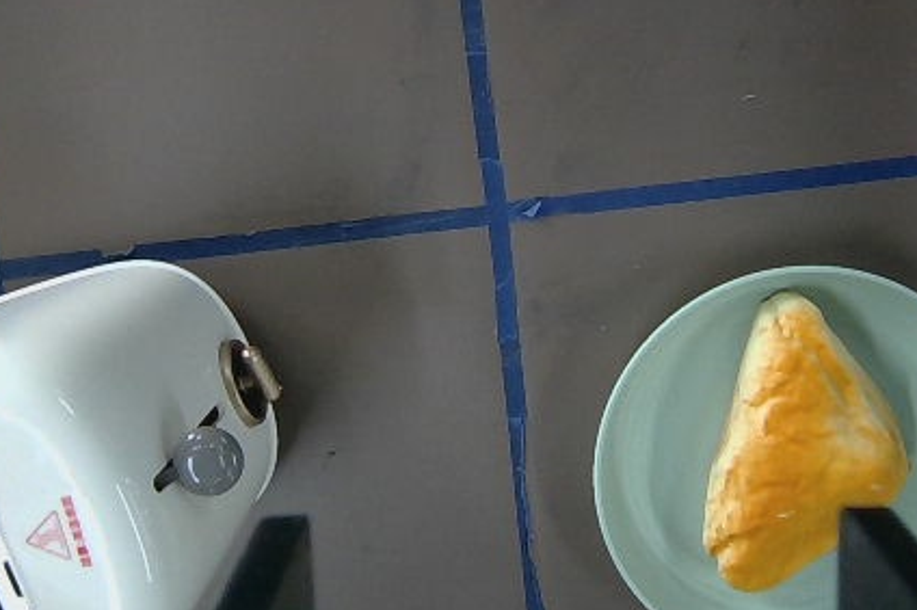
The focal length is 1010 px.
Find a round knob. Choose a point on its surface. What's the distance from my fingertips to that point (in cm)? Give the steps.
Where the fingertips would meet: pixel (569, 544), depth ≈ 16.0 cm
Round knob: pixel (210, 461), depth ≈ 34.7 cm
Ahead = object depth − fingertip depth = 34.7 − 16.0 = 18.7 cm
Right of the fingertips ≈ -11.0 cm
Down from the fingertips ≈ 3.9 cm
Distance = √(ahead² + right² + down²) = √(18.7² + (-11.0)² + 3.9²) = 22.0 cm
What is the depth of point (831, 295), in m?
0.48
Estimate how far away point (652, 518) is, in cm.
49.4
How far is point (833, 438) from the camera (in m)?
0.45
